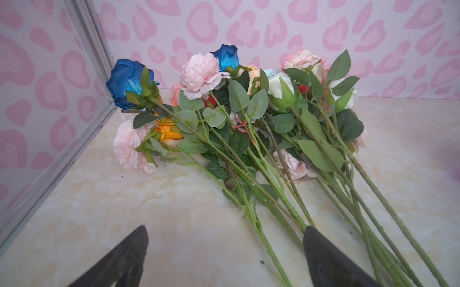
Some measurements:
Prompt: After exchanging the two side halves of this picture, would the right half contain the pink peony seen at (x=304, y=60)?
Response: No.

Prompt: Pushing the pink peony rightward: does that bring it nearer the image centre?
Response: No.

